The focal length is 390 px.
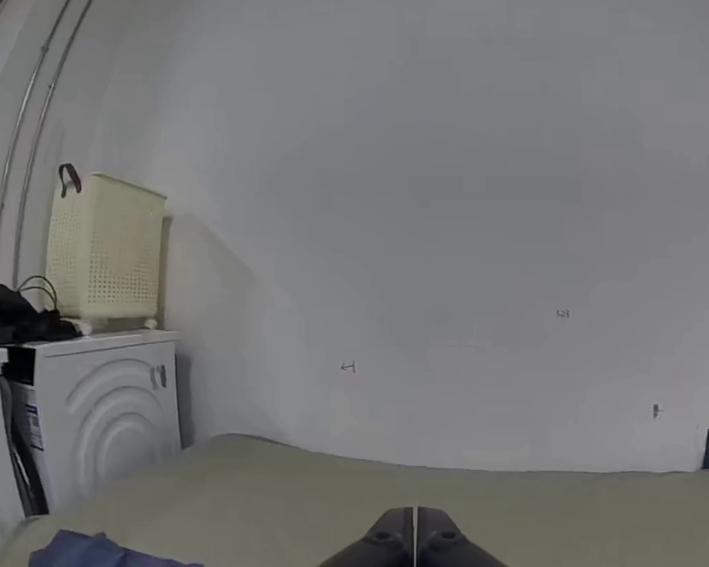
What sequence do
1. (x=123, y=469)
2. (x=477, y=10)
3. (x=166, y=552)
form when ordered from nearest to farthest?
(x=166, y=552)
(x=123, y=469)
(x=477, y=10)

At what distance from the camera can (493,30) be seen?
1.162 meters

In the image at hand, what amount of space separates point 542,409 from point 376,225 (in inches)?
29.32

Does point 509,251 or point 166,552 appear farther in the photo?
point 509,251

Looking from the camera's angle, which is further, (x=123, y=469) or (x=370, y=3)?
(x=370, y=3)

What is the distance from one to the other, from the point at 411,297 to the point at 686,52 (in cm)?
141.9

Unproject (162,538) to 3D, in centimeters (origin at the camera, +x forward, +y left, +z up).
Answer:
(57.5, 38.0, -44.7)

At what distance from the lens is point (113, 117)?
1.631 meters

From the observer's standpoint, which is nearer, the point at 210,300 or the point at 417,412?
the point at 417,412

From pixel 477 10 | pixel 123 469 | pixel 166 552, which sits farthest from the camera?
pixel 477 10

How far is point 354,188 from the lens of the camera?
4.058ft

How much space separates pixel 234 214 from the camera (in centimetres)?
136.2

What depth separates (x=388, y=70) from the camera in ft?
4.093

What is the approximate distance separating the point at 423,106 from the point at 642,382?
3.649ft

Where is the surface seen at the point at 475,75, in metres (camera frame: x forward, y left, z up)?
(1.162, -0.369, 0.709)

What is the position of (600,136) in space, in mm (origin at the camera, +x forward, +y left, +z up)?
(1034, -746, 501)

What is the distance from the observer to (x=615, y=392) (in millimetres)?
948

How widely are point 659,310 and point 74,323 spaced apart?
5.832ft

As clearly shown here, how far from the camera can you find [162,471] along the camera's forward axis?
0.885 meters

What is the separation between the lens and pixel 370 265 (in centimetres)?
119.9

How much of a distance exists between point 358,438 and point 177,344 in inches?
30.27

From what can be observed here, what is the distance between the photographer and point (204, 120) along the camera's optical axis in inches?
57.11

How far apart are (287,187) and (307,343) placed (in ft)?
1.720
